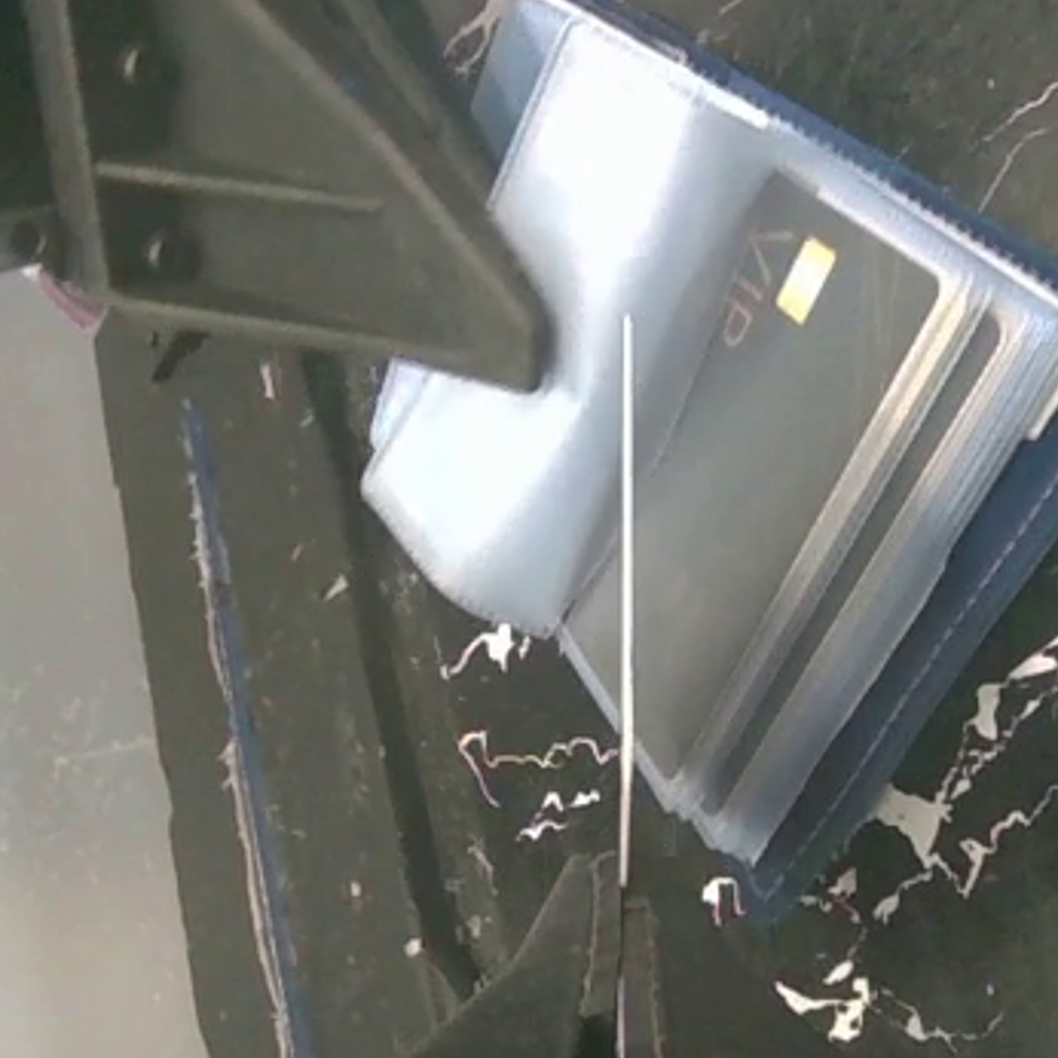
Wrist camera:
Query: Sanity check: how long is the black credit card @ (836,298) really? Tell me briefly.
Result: It measures roughly 8 centimeters.
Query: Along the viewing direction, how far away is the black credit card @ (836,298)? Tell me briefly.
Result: It's roughly 19 centimeters from the lens.
